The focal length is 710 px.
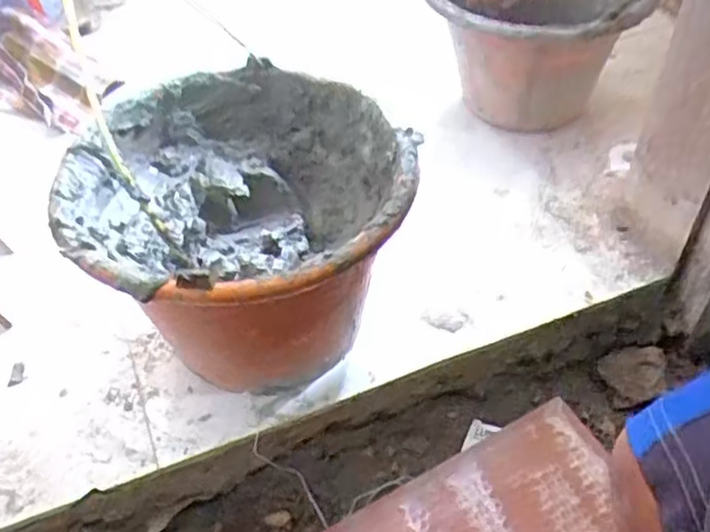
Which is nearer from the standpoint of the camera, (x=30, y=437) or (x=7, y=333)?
(x=30, y=437)

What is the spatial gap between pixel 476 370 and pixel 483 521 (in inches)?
5.59

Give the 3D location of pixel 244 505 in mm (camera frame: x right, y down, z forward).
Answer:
(-106, 229, 680)

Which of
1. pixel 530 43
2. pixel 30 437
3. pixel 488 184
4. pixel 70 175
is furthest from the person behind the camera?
pixel 488 184

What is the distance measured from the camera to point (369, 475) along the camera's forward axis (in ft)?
2.26

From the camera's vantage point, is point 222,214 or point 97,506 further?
point 222,214

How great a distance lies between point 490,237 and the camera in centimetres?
86.3

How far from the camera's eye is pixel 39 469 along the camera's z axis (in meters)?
0.60

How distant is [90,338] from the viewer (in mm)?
702

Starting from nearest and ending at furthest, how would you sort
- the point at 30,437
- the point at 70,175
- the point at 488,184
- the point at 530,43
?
the point at 70,175, the point at 30,437, the point at 530,43, the point at 488,184

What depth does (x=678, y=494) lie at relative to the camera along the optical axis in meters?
0.28

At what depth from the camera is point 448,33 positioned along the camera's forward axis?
0.80 m

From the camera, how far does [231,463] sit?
62.3 centimetres

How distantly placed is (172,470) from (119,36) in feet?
2.21

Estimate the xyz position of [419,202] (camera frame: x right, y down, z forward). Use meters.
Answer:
(0.105, -0.102, 1.150)

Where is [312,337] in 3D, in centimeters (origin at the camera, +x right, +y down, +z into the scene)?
(-3.6, 6.0, 60.5)

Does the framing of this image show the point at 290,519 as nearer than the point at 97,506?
No

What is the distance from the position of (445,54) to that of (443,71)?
3.9 centimetres

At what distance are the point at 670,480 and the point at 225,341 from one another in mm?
397

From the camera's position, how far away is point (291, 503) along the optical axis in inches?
27.13

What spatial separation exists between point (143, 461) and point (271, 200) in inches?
10.07

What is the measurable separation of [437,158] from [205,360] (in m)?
0.56

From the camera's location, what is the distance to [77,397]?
65.3 centimetres
